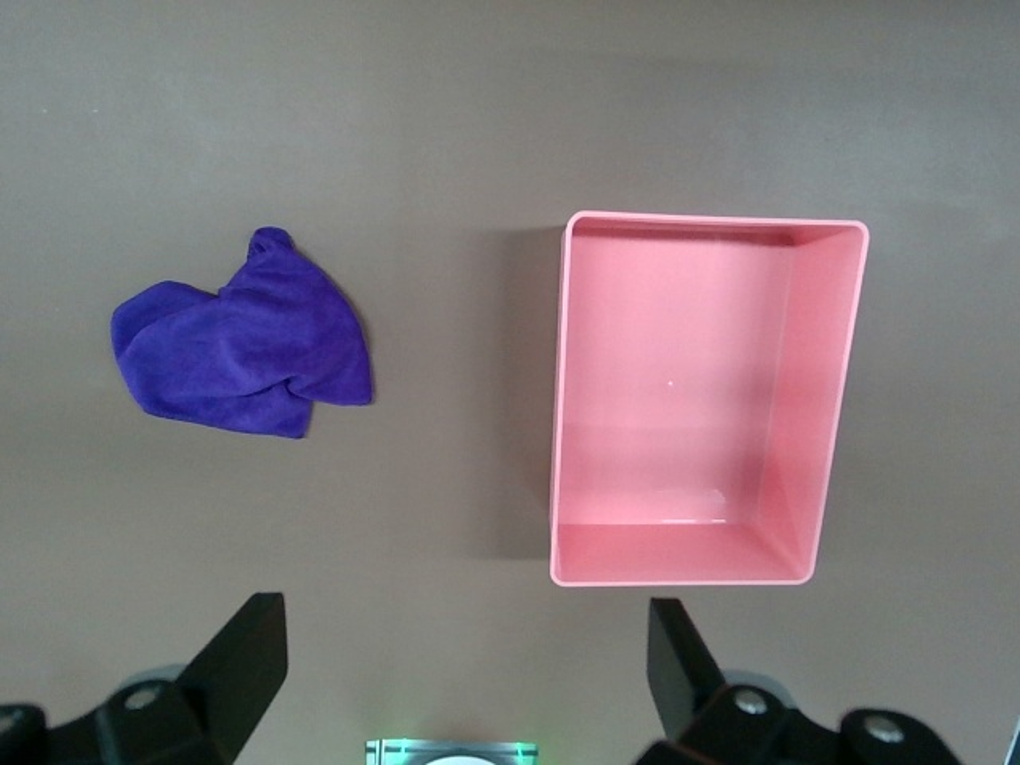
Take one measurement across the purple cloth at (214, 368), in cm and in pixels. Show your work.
Physical size ≈ 21.7 cm
Opposite edges: (142, 407), (344, 299)
Size in pixels = √((344 − 142)² + (407 − 299)²) = 229 px
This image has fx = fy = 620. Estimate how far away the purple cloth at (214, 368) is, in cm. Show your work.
Depth = focal length × physical size / size in pixels = 620 × 21.7 / 229 = 58.8 cm
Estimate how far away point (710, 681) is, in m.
0.114
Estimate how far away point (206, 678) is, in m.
0.113
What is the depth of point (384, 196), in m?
0.543
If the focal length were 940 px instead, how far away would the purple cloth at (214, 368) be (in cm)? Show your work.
Depth = focal length × physical size / size in pixels = 940 × 21.7 / 229 = 89.1 cm
